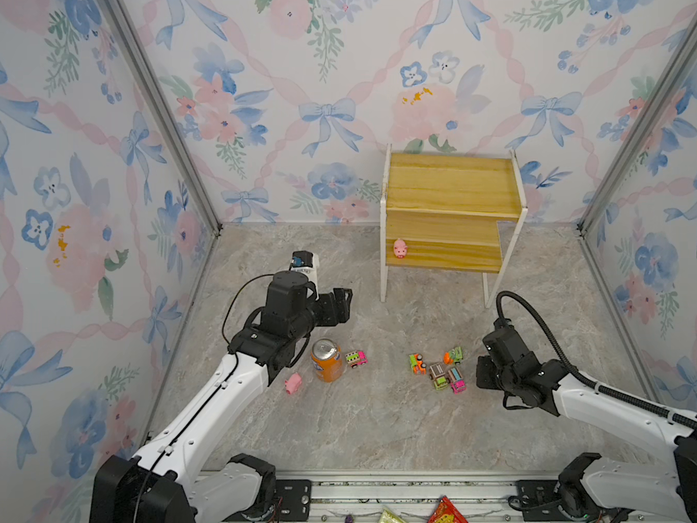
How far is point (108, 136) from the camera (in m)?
0.78
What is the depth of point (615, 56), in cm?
87.5
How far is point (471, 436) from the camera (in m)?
0.84
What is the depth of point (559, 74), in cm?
90.3
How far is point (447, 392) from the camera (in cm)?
89.5
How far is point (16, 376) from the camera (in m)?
0.56
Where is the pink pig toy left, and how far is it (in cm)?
(295, 381), 90.1 cm
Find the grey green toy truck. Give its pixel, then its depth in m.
(439, 376), 0.888 m
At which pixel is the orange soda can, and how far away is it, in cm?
(326, 359), 83.6 cm
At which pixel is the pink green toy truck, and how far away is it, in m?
(355, 358), 0.917 m
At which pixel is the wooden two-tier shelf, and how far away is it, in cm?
(464, 213), 79.7 cm
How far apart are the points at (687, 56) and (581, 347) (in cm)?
68.8
